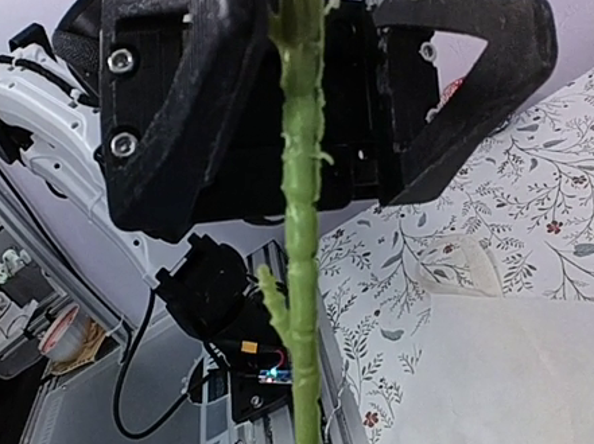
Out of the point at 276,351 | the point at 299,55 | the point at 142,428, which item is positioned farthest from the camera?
the point at 142,428

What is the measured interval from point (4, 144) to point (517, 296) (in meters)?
0.49

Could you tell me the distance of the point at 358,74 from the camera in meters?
0.14

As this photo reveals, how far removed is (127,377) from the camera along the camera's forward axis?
622 mm

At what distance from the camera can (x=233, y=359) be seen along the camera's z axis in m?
0.48

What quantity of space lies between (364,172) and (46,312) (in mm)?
1177

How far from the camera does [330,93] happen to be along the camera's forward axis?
142mm

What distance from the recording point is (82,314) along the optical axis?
2.484 ft

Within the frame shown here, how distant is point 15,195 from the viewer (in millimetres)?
590

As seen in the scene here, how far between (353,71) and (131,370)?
625 mm

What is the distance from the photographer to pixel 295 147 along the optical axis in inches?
2.72

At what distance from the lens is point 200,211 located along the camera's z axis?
0.417ft

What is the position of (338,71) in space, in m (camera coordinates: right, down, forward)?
(0.013, -0.048, 0.141)

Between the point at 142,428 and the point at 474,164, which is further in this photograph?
the point at 474,164

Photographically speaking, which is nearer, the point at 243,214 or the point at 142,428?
the point at 243,214

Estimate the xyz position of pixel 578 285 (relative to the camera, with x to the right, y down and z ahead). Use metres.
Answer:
(0.237, 0.051, 0.333)

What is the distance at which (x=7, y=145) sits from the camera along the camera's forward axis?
36.9 cm

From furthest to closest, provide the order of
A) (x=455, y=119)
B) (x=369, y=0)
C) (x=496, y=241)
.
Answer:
(x=496, y=241) → (x=369, y=0) → (x=455, y=119)

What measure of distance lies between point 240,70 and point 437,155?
0.06 m

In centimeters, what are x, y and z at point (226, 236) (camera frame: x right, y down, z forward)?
(-10.7, 2.1, 69.9)

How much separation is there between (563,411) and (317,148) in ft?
0.97

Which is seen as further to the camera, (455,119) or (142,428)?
(142,428)

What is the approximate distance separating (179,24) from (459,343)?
34.1 centimetres
